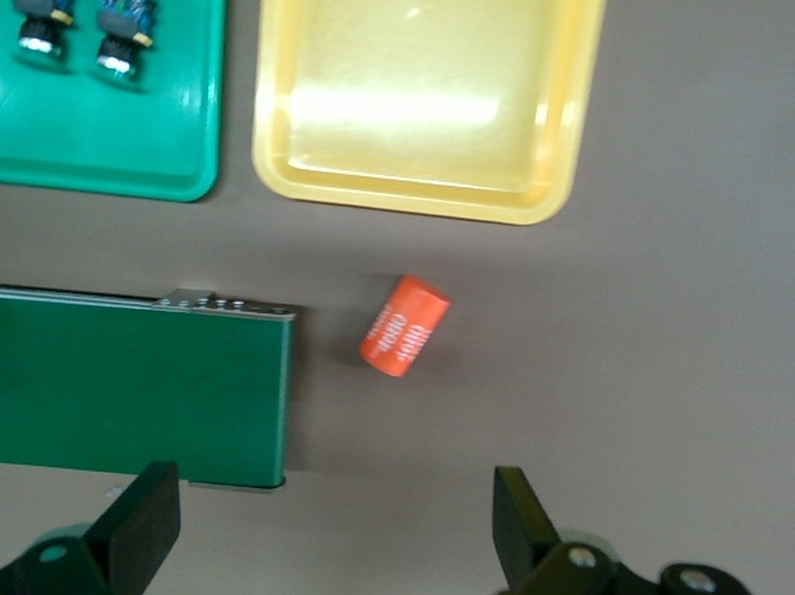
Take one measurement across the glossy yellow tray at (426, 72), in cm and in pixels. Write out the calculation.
Physical size: about 26.8 cm
Edges: (258, 67), (589, 88)
Size in the image = sqrt((589 - 258)^2 + (88 - 67)^2) = 332 px
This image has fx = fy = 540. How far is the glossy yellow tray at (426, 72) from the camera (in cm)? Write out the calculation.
Distance = focal length * physical size / size in the image = 540 * 26.8 / 332 = 43.6 cm
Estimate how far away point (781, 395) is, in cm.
50.6
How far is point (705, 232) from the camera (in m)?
0.476
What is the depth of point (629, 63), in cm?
44.9
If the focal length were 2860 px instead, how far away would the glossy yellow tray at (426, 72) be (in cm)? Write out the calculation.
Distance = focal length * physical size / size in the image = 2860 * 26.8 / 332 = 230.9 cm
